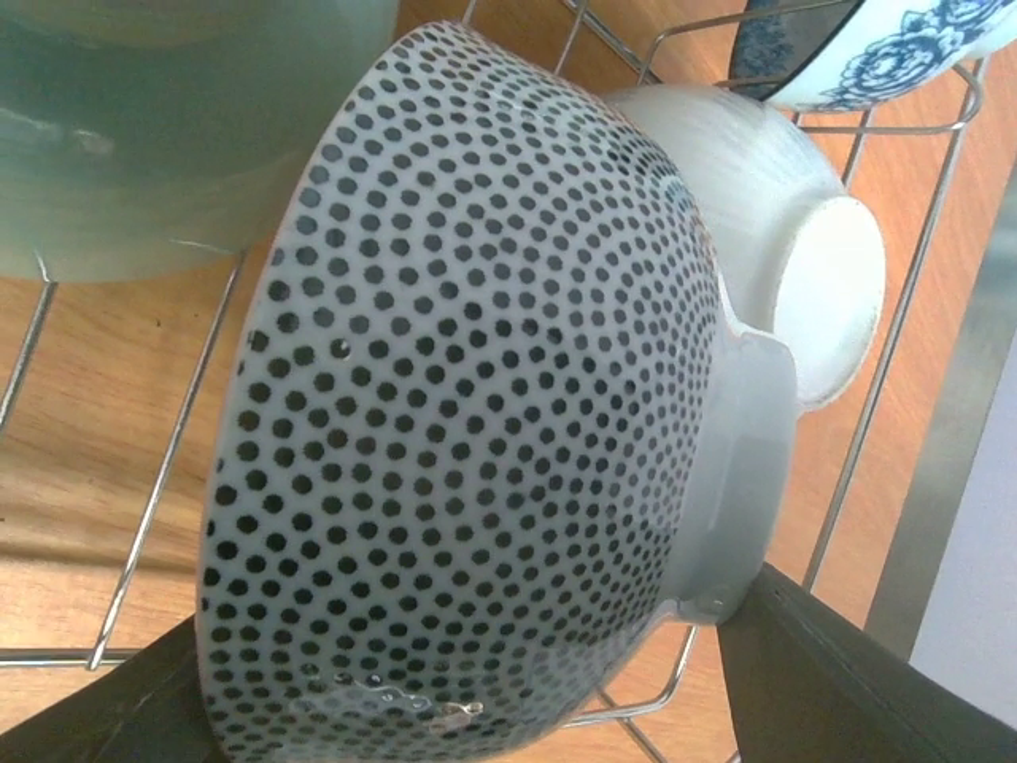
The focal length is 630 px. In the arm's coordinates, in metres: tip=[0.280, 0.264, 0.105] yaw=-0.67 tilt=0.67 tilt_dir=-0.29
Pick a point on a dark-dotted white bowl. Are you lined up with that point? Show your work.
Dark-dotted white bowl: pixel (506, 436)
Where the gripper would land, going straight down: (507, 598)
Error right in the image ≈ -0.014 m
Error up in the image ≈ 0.034 m
Image right, in the arm's axes = (cos(yaw), sin(yaw)) = (cos(-0.67), sin(-0.67)) = (0.784, -0.621)
Image up, in the arm's axes = (-sin(yaw), cos(yaw)) = (0.621, 0.784)
Move = error right * image right + error up * image up = -0.014 * (0.784, -0.621) + 0.034 * (0.621, 0.784) = (0.010, 0.035) m
Goal = tip + move = (0.280, 0.264) + (0.010, 0.035) = (0.290, 0.299) m
Distance to move = sqrt(0.010^2 + 0.035^2) = 0.036 m
Lined up (within 0.02 m)? 0.036 >= 0.02, so no
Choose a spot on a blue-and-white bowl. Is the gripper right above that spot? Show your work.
Blue-and-white bowl: pixel (846, 56)
Where the gripper would land, going straight down: (507, 598)
Error right in the image ≈ 0.101 m
Error up in the image ≈ 0.094 m
Image right, in the arm's axes = (cos(yaw), sin(yaw)) = (cos(-0.67), sin(-0.67)) = (0.784, -0.621)
Image up, in the arm's axes = (-sin(yaw), cos(yaw)) = (0.621, 0.784)
Move = error right * image right + error up * image up = 0.101 * (0.784, -0.621) + 0.094 * (0.621, 0.784) = (0.138, 0.011) m
Goal = tip + move = (0.280, 0.264) + (0.138, 0.011) = (0.418, 0.275) m
Distance to move = sqrt(0.138^2 + 0.011^2) = 0.138 m
Lined up (within 0.02 m)? 0.138 >= 0.02, so no
